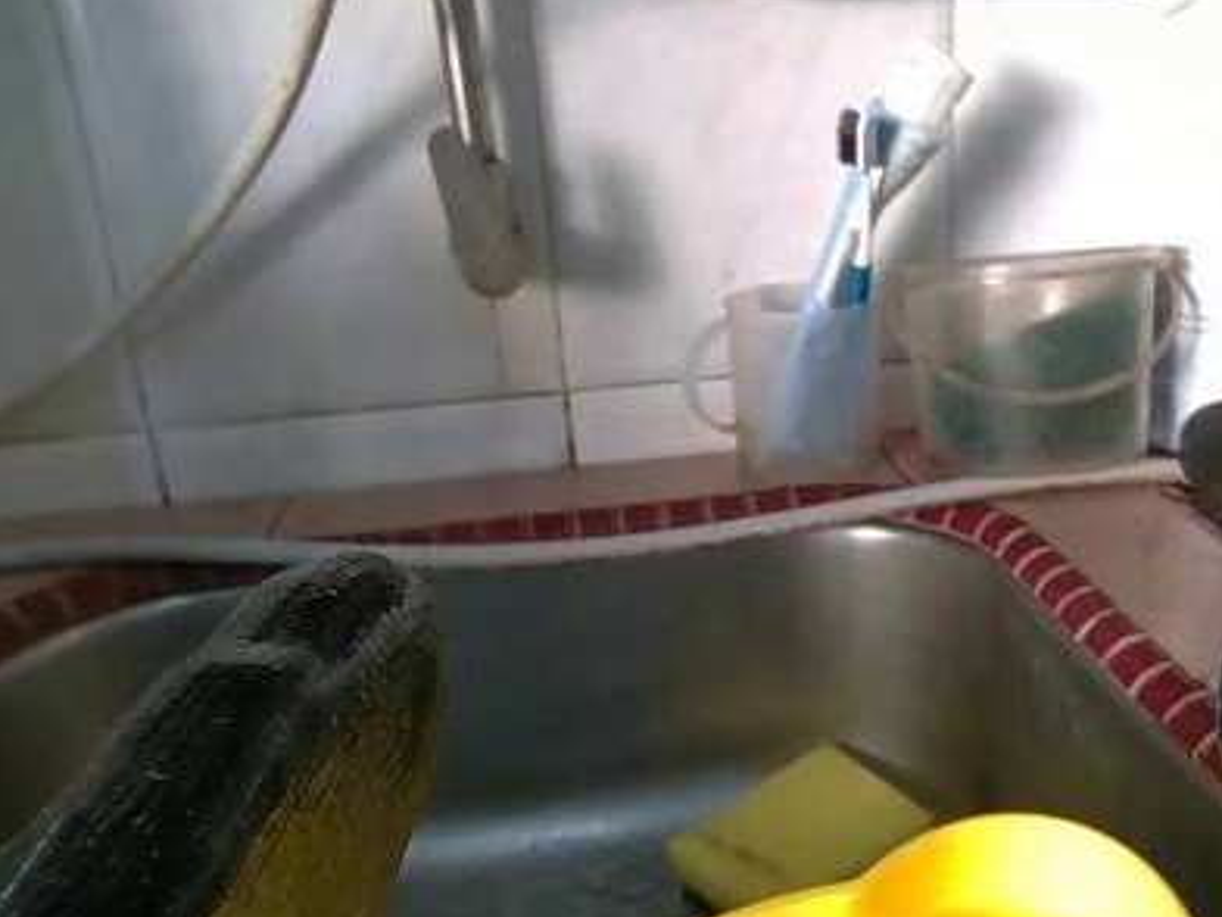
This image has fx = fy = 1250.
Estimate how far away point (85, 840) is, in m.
0.06
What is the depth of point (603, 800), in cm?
57.3
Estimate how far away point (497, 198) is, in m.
0.51
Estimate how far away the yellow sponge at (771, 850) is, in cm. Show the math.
Actual size ≈ 9.8 cm
Edge pixels: (701, 896), (883, 780)
Size in pixels = sqrt((883 - 701)^2 + (896 - 780)^2) = 216 px
Depth = focal length * actual size / size in pixels = 1250 * 9.8 / 216 = 56.7 cm
